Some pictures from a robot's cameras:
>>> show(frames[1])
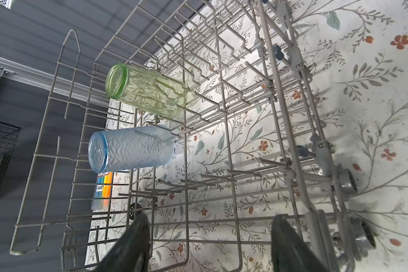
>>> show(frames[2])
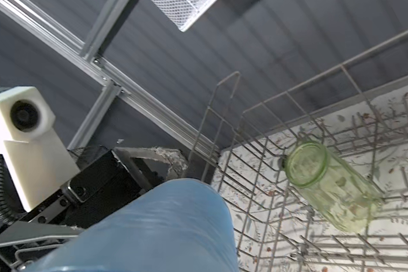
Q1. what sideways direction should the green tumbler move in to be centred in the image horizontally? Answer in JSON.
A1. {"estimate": "left"}

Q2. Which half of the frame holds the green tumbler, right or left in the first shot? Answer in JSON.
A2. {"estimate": "left"}

